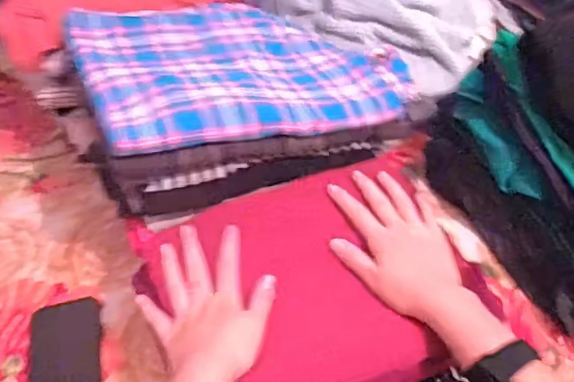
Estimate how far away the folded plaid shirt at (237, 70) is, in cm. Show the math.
Opposite edges: (82, 83), (408, 68)
Real size ≈ 38.5 cm
Size in the image = √((408 - 82)² + (83 - 68)²) = 326 px
Focal length ≈ 540 px
Distance from the camera = focal length × real size / size in the image = 540 × 38.5 / 326 = 63.8 cm
